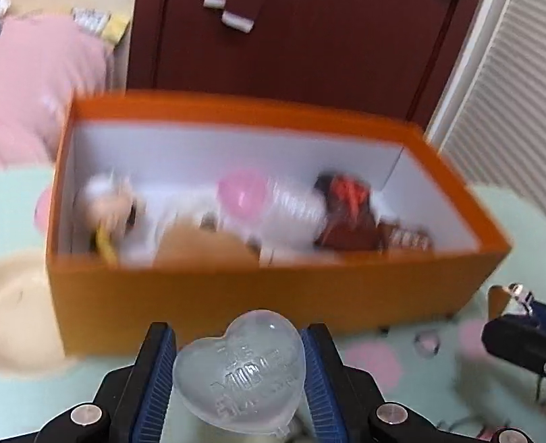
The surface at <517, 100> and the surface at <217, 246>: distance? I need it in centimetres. 89.0 centimetres
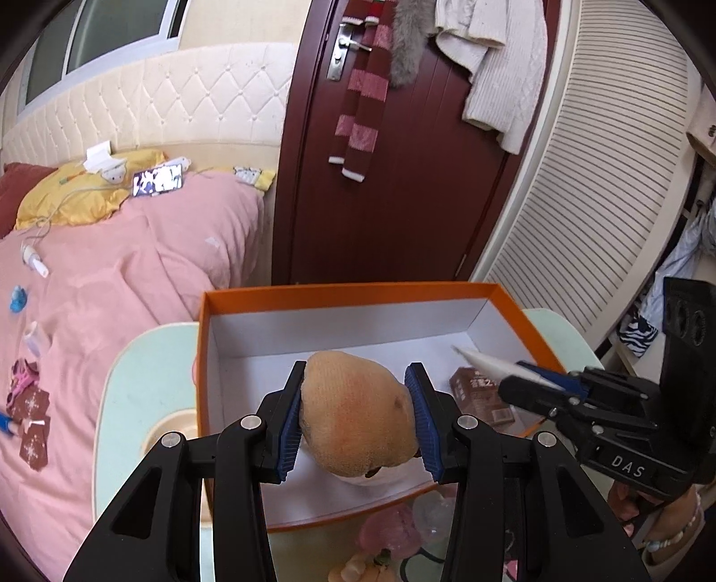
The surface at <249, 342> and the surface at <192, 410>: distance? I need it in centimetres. 6.5 centimetres
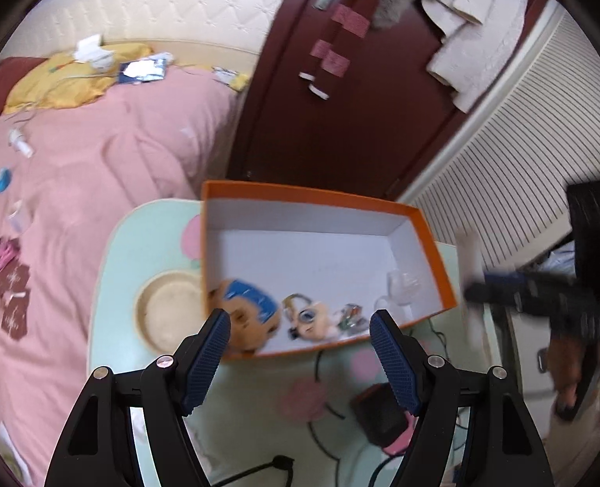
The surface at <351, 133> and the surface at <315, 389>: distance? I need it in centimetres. 88.5 centimetres
